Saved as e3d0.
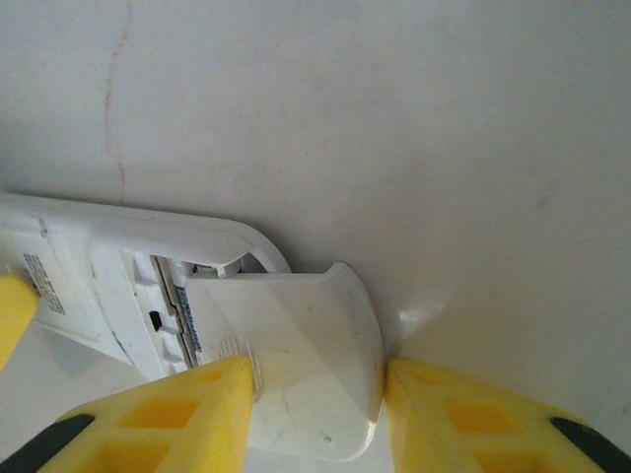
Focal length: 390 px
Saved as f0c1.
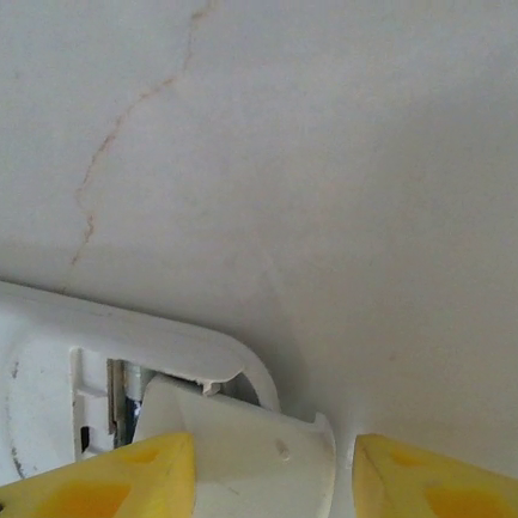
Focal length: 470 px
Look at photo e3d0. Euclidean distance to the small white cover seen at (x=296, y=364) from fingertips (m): 0.01
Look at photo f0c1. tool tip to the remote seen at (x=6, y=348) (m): 0.06
